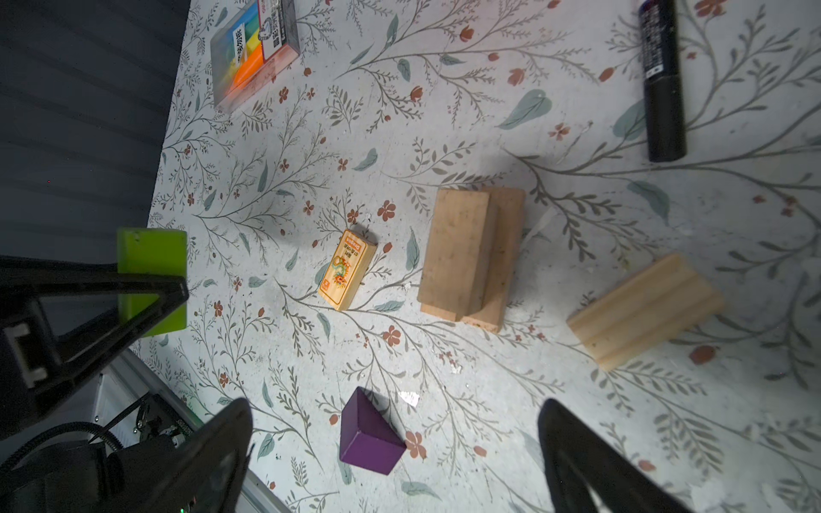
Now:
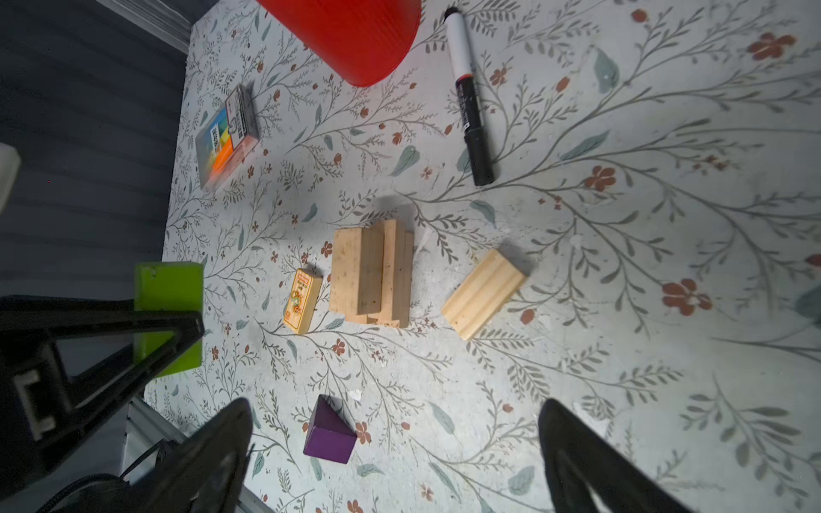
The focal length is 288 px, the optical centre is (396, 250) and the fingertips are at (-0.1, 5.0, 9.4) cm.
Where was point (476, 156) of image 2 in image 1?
[662, 117]
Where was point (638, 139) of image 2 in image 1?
out of view
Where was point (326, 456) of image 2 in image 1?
[361, 464]
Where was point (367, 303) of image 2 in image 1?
[475, 299]
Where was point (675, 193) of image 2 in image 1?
out of view
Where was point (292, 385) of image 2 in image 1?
[319, 367]
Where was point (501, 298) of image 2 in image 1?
[678, 325]
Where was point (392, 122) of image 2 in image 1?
[511, 52]
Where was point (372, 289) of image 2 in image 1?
[481, 280]
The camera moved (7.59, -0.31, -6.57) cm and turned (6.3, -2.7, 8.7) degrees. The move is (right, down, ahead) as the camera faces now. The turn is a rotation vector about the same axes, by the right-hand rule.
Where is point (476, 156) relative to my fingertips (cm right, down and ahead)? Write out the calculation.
Same point in image 1: (662, 117)
Lens distortion: small
Corrected for the turn = (662, 117) rotated by (-6.3, 2.7, -8.7) degrees = (652, 110)
Disparity in x = 652 - 476 = 176 px
Pixels from centre = 652 - 396 = 256 px
Depth = (focal length * move right - pixels from centre * move ahead) / disparity = (288 * 7.59 - 256 * (-6.57)) / 176 = (2185.92 - (-1681.92)) / 176 = 3867.84 / 176 = 22.0 cm
Right of the camera: about 6.1 cm
Down from the camera: about -6.7 cm
From the fingertips = (right, down, depth) - fingertips = (6.1, -6.7, 22.0) - (-0.1, 5.0, 9.4) = (6.2, -11.7, 12.6) cm
Would the fingertips close on that exact spot? no
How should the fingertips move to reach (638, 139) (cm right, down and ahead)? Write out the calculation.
Same point in image 1: out of view, so can't triangulate
Depth: about 17.2 cm
Right of the camera: about 14.6 cm
Down from the camera: about -6.2 cm
From the fingertips = (right, down, depth) - fingertips = (14.6, -6.2, 17.2) - (-0.1, 5.0, 9.4) = (14.7, -11.2, 7.8) cm
Would the fingertips close on that exact spot? no
